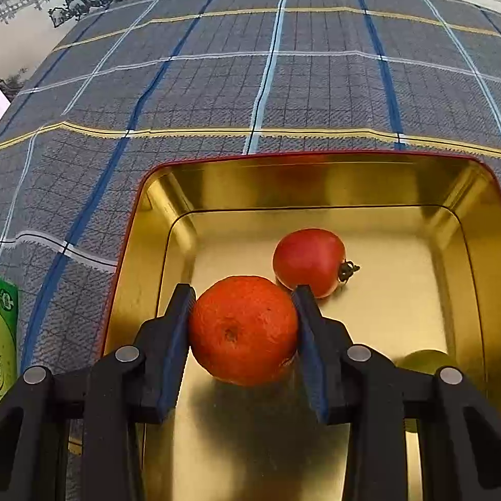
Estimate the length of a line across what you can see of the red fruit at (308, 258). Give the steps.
Actual size ≈ 3.4 cm
Opposite edges: (288, 234), (334, 289)
Size in pixels = sqrt((334 - 288)^2 + (289 - 234)^2) = 72 px
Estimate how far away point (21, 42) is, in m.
0.560
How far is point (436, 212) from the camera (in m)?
0.163
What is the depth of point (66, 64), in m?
0.347
